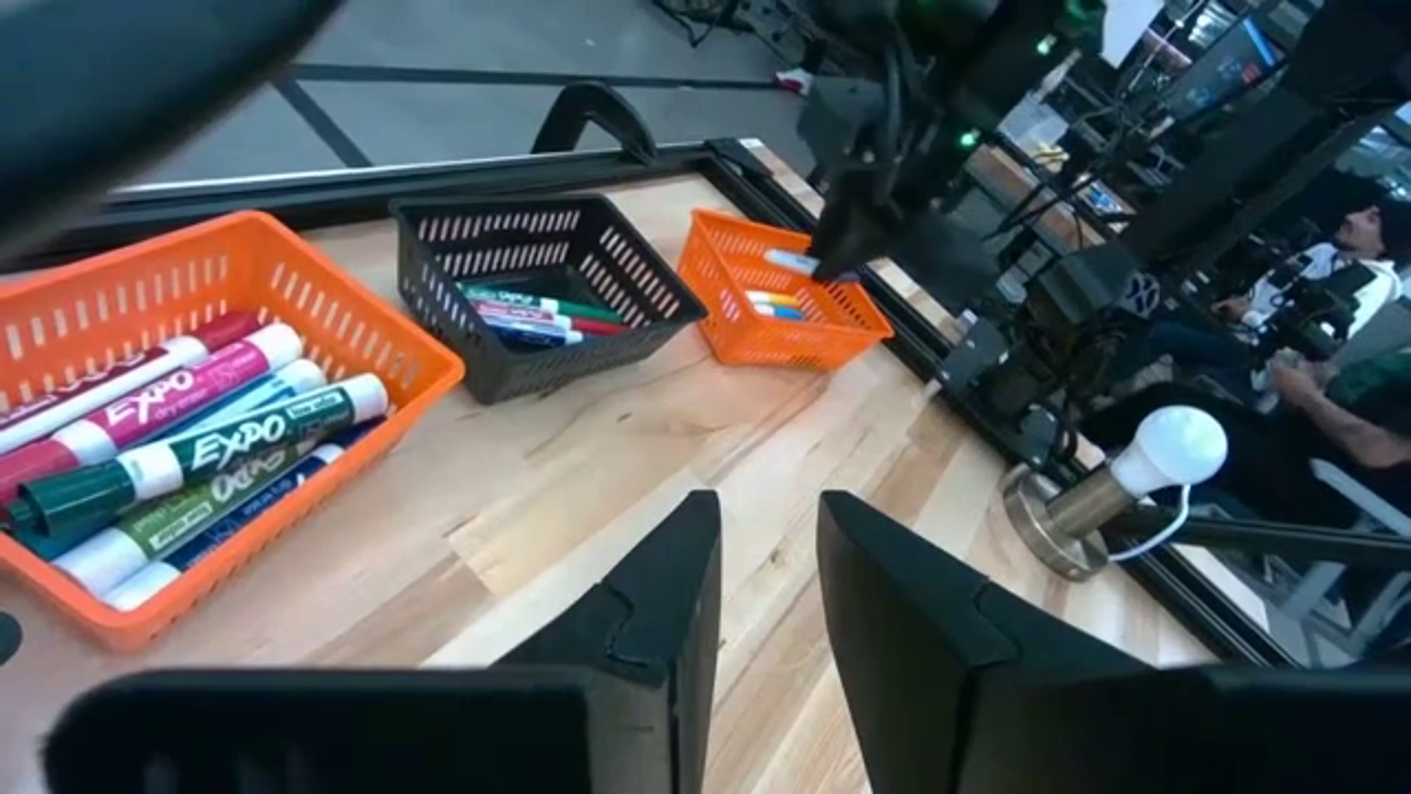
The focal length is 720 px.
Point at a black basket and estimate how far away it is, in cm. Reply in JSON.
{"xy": [561, 250], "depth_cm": 46.4}
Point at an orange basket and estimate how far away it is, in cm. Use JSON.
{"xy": [821, 340], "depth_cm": 52.4}
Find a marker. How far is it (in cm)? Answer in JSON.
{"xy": [100, 387], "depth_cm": 25.2}
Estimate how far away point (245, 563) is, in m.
0.26
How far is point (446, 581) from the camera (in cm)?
29.5
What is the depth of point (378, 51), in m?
2.21
